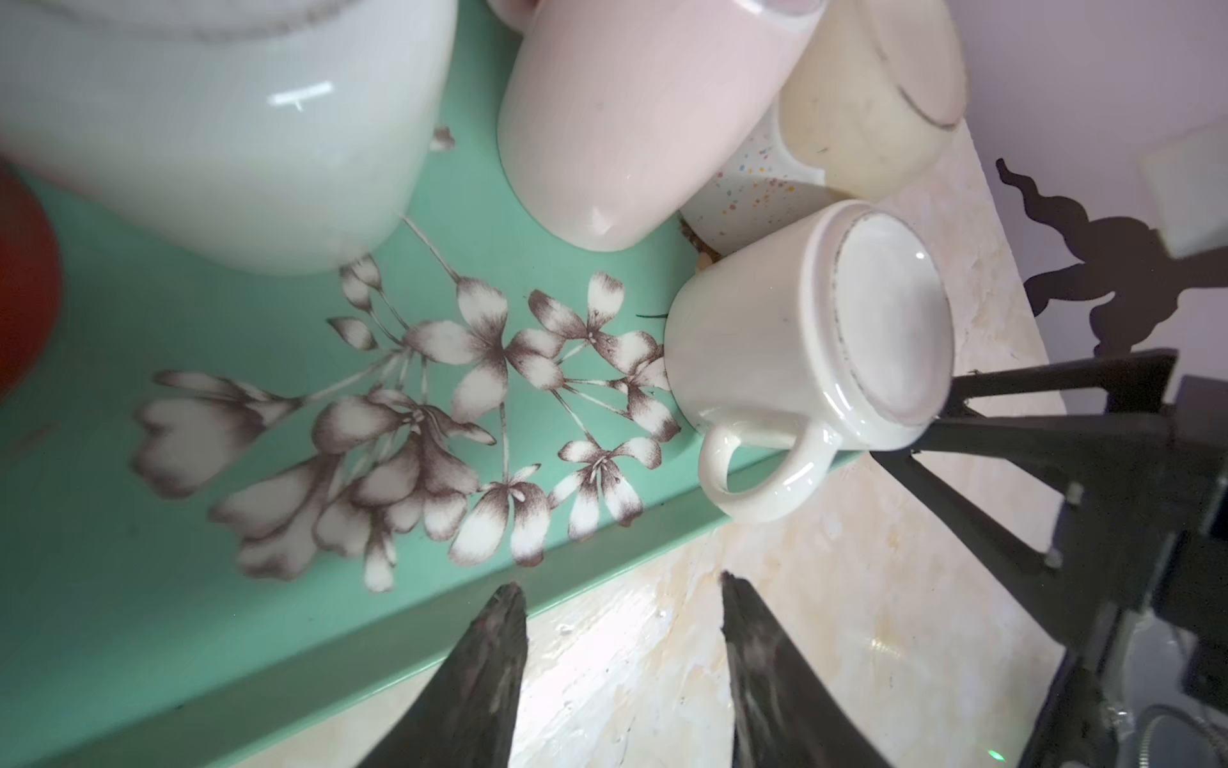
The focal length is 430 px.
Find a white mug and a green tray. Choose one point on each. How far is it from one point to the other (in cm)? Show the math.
White mug: pixel (808, 331), depth: about 13.2 cm
Green tray: pixel (168, 660), depth: about 11.2 cm
Gap in the image plane: about 19.4 cm
Depth gap = 13.2 - 11.2 = 2.0 cm
Straight-line distance = sqrt(gap in the image plane^2 + depth gap^2) = sqrt(19.4^2 + 2.0^2) = 19.5 cm
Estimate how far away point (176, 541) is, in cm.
11.5
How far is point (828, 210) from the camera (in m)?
0.15
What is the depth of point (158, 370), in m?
0.12
